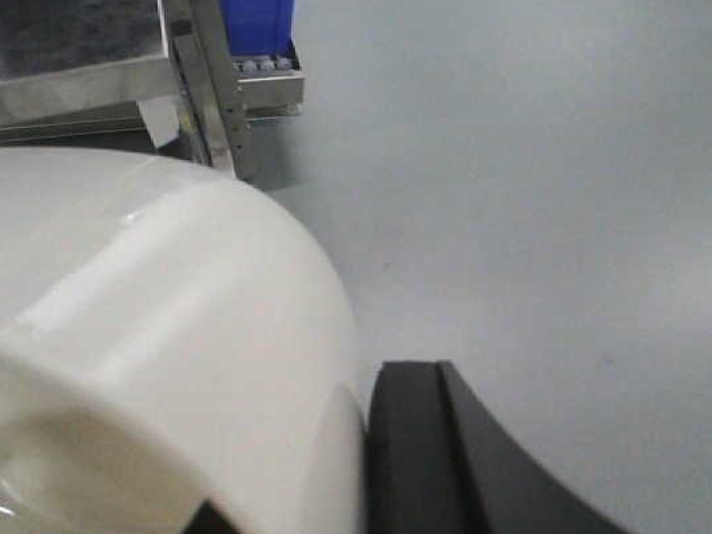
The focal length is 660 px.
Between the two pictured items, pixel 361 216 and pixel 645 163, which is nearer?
pixel 361 216

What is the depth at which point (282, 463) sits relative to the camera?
8.6 centimetres

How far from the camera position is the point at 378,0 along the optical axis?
1.912 m

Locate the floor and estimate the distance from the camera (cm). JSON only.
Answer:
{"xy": [576, 132], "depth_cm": 158.9}

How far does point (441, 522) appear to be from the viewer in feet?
0.283

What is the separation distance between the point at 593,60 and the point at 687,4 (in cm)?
44.3

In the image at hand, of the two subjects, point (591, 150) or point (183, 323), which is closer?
point (183, 323)

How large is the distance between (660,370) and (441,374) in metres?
1.235

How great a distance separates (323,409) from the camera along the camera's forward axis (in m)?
0.097

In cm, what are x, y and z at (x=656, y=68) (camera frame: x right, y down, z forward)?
(78.9, -52.2, 173.0)

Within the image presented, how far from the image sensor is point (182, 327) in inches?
3.34

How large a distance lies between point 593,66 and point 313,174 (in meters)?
0.920

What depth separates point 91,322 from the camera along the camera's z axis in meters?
0.080

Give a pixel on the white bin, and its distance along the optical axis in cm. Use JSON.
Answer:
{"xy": [134, 333], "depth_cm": 8.1}

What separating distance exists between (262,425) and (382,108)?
1440 mm

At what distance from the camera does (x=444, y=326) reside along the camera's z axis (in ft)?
4.113

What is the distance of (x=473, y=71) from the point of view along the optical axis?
4.429ft

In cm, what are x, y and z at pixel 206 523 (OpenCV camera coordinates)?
(-1.8, 3.0, 8.1)

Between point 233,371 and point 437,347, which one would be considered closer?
point 233,371
